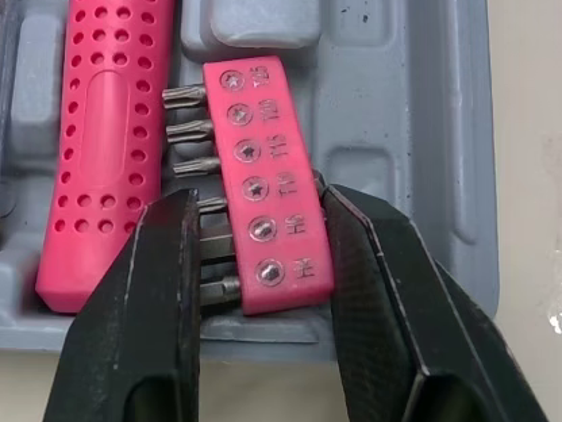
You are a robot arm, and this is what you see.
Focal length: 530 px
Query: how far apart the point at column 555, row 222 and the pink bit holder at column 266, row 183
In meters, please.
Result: Approx. 0.062 meters
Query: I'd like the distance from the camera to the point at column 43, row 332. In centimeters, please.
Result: Approx. 8.9 centimeters
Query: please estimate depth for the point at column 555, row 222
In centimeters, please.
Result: Approx. 11.3 centimeters
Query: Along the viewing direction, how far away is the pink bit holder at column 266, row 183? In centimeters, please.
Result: Approx. 9.5 centimeters
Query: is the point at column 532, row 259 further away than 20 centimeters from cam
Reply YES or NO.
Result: NO
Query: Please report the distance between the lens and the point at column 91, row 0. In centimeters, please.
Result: Approx. 10.1 centimeters
